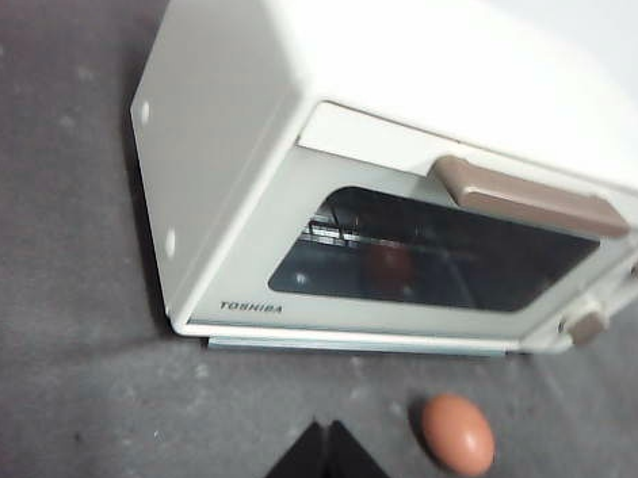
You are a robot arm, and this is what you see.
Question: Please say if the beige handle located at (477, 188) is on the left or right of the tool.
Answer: Right.

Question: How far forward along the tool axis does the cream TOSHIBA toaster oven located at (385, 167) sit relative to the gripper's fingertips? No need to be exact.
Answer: That'd be 190 millimetres.

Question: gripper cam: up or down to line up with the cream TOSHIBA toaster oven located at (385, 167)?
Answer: Camera frame says up.

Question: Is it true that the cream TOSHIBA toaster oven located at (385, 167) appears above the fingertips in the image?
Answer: Yes.

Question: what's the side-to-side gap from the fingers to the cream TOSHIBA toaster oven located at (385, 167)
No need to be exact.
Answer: 27 millimetres right, roughly.

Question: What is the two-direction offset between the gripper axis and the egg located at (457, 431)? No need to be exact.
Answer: You'd move 87 millimetres right and 166 millimetres down.

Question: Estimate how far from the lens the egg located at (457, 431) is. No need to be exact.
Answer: I'd estimate 419 millimetres.

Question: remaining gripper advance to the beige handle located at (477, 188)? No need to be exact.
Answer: 182 millimetres from the fingertips.

